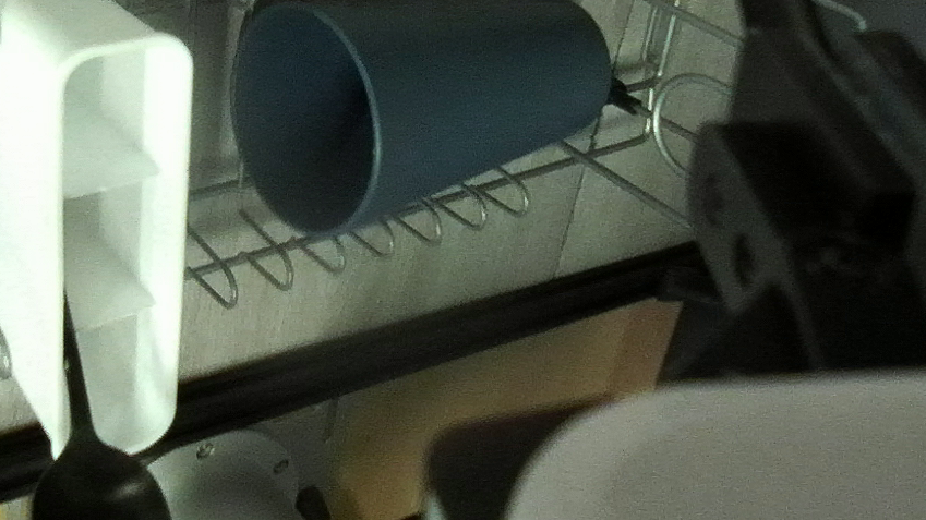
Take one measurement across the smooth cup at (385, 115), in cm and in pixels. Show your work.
True size ≈ 15.8 cm
Endpoints: (230, 117), (601, 113)
Apparent size = √((601 - 230)² + (117 - 113)²) = 371 px
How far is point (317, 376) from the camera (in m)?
0.594
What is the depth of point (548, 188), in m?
0.650
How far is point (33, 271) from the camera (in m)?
0.364
